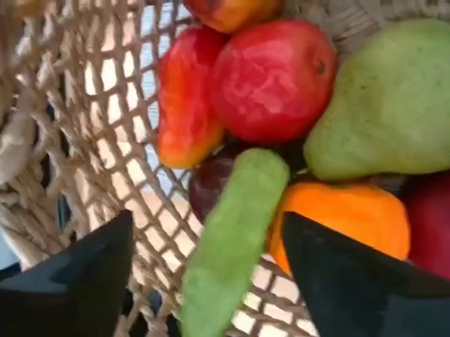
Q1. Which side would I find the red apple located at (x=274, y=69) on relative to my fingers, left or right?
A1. Right.

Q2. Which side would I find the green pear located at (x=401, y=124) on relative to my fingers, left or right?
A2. Right.

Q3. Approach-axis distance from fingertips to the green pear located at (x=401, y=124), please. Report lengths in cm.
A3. 4.3 centimeters.

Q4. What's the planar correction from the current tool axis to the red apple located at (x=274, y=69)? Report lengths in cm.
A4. Right by 4.0 centimeters, up by 4.9 centimeters.

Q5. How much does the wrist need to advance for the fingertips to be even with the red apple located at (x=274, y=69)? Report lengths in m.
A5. 0.084 meters.

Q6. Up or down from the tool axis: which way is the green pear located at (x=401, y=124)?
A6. Up.

